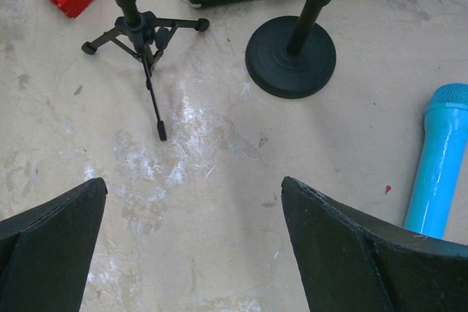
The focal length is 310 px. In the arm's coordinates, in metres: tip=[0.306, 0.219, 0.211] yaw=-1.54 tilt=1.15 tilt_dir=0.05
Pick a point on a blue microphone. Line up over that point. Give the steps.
Blue microphone: at (452, 111)
Where the gripper would land: (200, 231)
Error right in the picture ≈ 0.265 m
Error up in the picture ≈ 0.114 m
Picture right, in the arm's axes = (cos(yaw), sin(yaw)) = (cos(-1.54), sin(-1.54)) = (0.031, -1.000)
Picture up, in the arm's axes = (-sin(yaw), cos(yaw)) = (1.000, 0.031)
Move = error right * picture right + error up * picture up = 0.265 * (0.031, -1.000) + 0.114 * (1.000, 0.031) = (0.122, -0.261) m
New position = tip + move = (0.306, 0.219) + (0.122, -0.261) = (0.428, -0.042) m
Length of the move = sqrt(0.122^2 + (-0.261)^2) = 0.288 m
Lined up to begin with (within 0.02 m)? 0.288 >= 0.02, so no
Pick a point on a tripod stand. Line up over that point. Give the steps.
Tripod stand: at (135, 25)
Where the gripper would land: (200, 231)
Error right in the picture ≈ -0.057 m
Error up in the picture ≈ 0.184 m
Picture right, in the arm's axes = (cos(yaw), sin(yaw)) = (cos(-1.54), sin(-1.54)) = (0.031, -1.000)
Picture up, in the arm's axes = (-sin(yaw), cos(yaw)) = (1.000, 0.031)
Move = error right * picture right + error up * picture up = -0.057 * (0.031, -1.000) + 0.184 * (1.000, 0.031) = (0.182, 0.063) m
New position = tip + move = (0.306, 0.219) + (0.182, 0.063) = (0.488, 0.282) m
Length of the move = sqrt(0.182^2 + 0.063^2) = 0.193 m
Lined up to begin with (within 0.02 m)? 0.193 >= 0.02, so no
